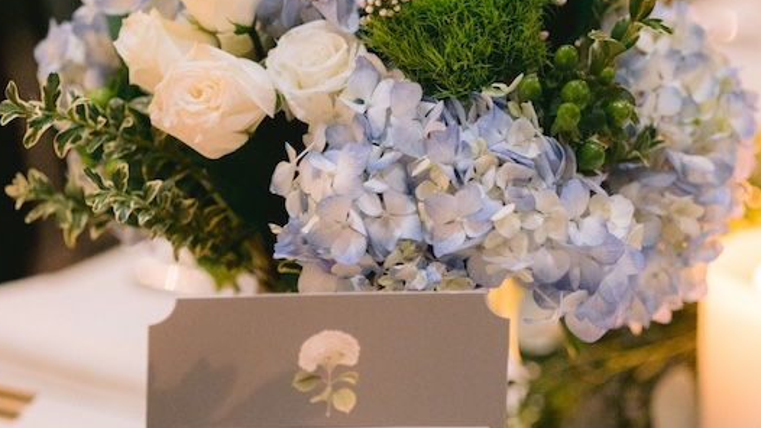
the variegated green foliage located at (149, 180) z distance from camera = 98 centimetres
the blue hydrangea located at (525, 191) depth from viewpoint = 90 centimetres
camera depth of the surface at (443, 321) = 89 centimetres
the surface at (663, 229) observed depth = 98 centimetres
